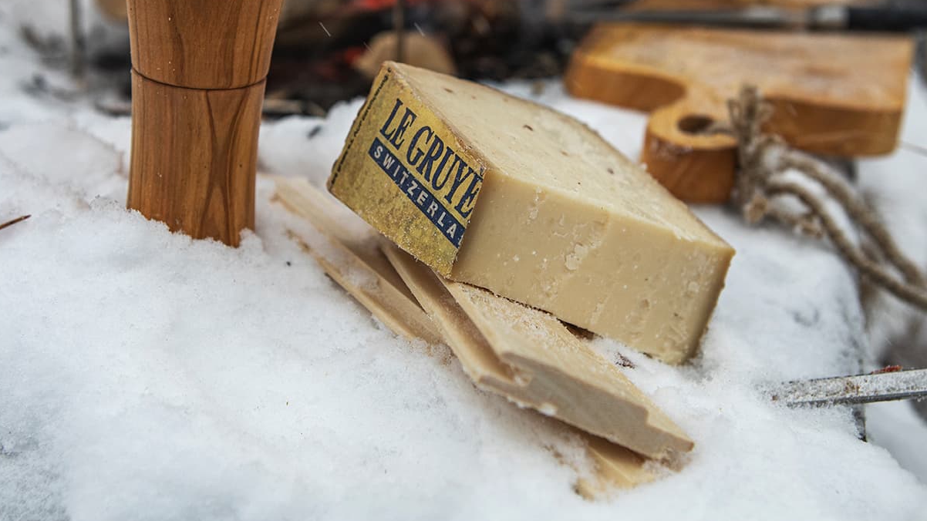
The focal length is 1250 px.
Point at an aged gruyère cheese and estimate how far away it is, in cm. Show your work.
Position in the image: (530, 210)
Edges: (355, 119), (712, 304)
Span in the image = √((712 - 355)² + (304 - 119)²) = 402 px
Physical span ≈ 17.4 cm
Depth = focal length × physical span / span in the image = 1250 × 17.4 / 402 = 54.1 cm
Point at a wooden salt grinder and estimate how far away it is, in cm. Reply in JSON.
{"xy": [200, 85], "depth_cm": 53.4}
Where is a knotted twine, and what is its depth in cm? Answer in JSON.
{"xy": [814, 214], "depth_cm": 69.3}
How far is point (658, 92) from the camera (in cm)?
82.6
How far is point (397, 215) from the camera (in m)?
0.54
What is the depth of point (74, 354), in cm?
50.8
